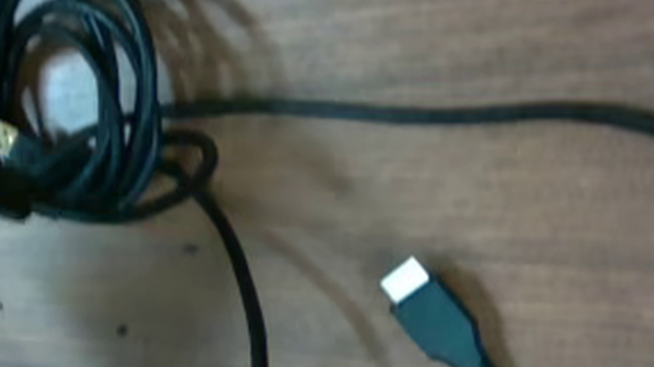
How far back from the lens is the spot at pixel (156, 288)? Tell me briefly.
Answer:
11.8 inches, roughly.
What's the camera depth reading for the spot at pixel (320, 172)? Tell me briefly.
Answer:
It's about 10.9 inches away.
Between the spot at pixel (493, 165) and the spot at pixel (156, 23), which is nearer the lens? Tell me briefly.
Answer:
The spot at pixel (493, 165), it seems.
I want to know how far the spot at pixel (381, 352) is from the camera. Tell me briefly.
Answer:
Looks like 10.7 inches.
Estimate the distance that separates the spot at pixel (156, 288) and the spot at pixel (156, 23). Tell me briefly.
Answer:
Around 4.3 inches, point to point.
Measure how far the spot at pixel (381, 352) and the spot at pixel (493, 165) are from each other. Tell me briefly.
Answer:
They're about 3.0 inches apart.
